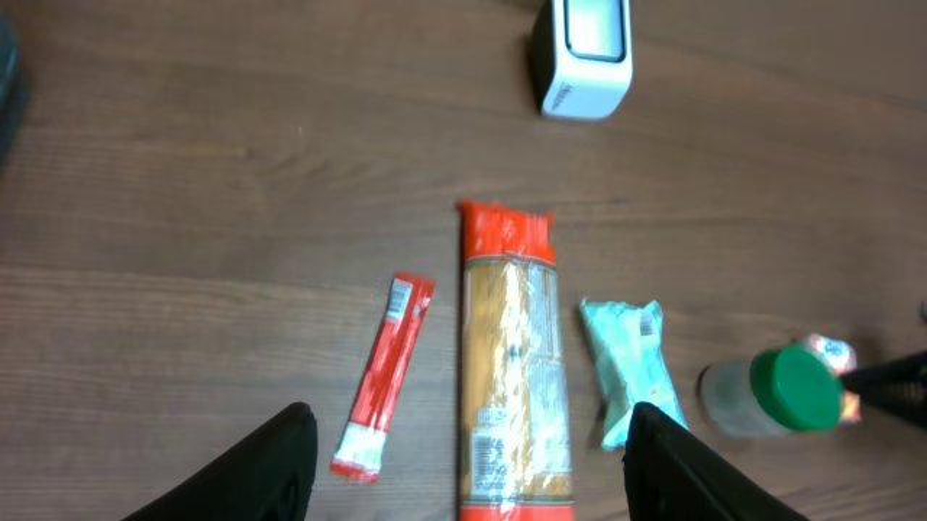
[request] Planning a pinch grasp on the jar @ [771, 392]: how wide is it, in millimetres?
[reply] It measures about 68 mm.
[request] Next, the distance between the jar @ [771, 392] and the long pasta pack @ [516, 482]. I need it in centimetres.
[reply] About 20.9 cm apart.
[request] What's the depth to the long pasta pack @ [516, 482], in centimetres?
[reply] It's 32.7 cm away.
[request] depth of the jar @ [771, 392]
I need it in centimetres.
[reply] It's 35.9 cm away.
